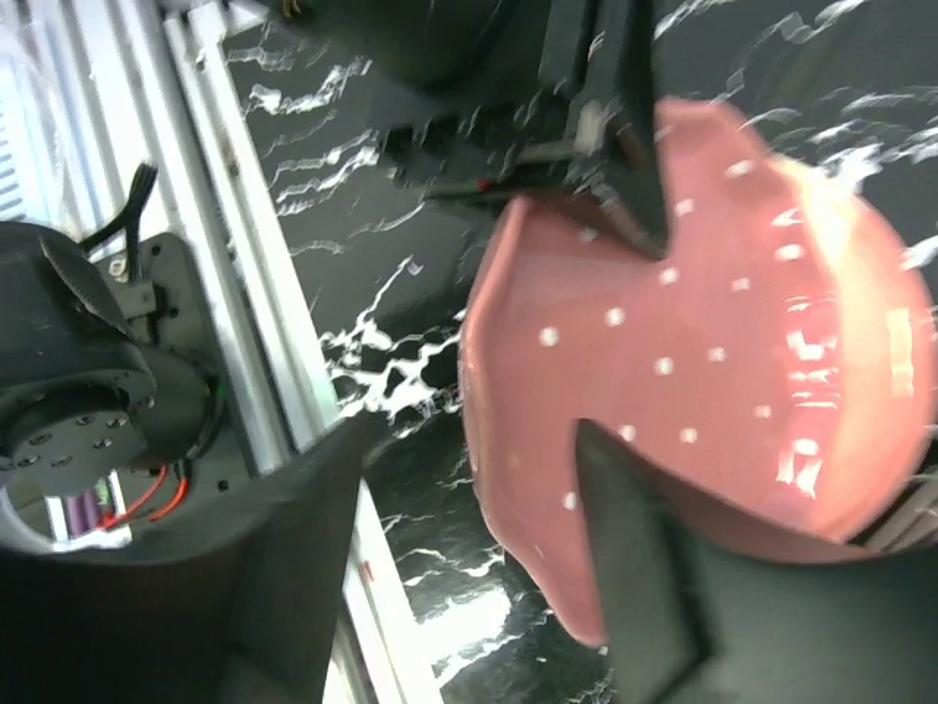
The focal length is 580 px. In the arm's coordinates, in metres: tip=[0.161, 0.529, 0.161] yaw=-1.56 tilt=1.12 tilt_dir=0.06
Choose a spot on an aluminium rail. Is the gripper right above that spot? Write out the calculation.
Aluminium rail: pixel (222, 220)
Going straight down, the gripper lands at: (470, 435)
Gap right in the image ~ -0.166 m
Gap up in the image ~ 0.148 m
Image right, in the arm's axes = (cos(yaw), sin(yaw)) = (cos(-1.56), sin(-1.56)) = (0.011, -1.000)
Image up, in the arm's axes = (-sin(yaw), cos(yaw)) = (1.000, 0.011)
Move = gap right * image right + gap up * image up = -0.166 * (0.011, -1.000) + 0.148 * (1.000, 0.011) = (0.146, 0.168) m
New position = tip + move = (0.161, 0.529) + (0.146, 0.168) = (0.307, 0.697) m
Length of the move = sqrt(0.146**2 + 0.168**2) = 0.223 m
Lined up (within 0.02 m)? 0.223 >= 0.02, so no
